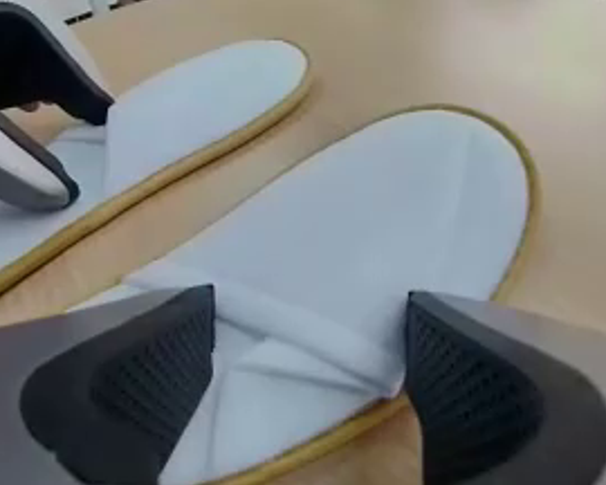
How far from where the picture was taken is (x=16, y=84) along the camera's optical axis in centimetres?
15.1

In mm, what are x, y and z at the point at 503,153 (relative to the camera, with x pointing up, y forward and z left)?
(32, 121, -82)

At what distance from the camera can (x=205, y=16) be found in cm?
30.0

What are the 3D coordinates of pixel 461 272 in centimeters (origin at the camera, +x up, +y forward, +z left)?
(-1.2, 11.0, -5.2)

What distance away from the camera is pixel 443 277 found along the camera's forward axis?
11.0 cm

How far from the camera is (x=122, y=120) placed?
0.571 ft

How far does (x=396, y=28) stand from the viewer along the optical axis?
261 mm

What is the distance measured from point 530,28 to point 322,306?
36.2 centimetres

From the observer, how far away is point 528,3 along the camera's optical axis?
1.019ft

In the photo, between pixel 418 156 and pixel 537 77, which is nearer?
pixel 418 156

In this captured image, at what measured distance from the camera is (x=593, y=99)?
18.4 cm

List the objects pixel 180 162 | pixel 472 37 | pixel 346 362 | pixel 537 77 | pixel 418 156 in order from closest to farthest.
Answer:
pixel 346 362
pixel 418 156
pixel 180 162
pixel 537 77
pixel 472 37

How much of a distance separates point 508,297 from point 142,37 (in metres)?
0.363

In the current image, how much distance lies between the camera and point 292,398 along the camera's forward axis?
0.324 ft

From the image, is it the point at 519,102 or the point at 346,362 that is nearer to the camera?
the point at 346,362

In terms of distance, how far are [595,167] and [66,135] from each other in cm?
31.7

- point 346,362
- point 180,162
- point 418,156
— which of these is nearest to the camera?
point 346,362

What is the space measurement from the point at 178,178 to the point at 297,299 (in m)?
0.091

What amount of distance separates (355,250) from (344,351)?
0.032 meters

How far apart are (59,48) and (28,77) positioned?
0.030 meters

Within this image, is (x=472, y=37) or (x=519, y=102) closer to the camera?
(x=519, y=102)

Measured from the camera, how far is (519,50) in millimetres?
229

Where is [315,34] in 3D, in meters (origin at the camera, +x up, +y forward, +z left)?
(0.180, 0.257, -0.010)
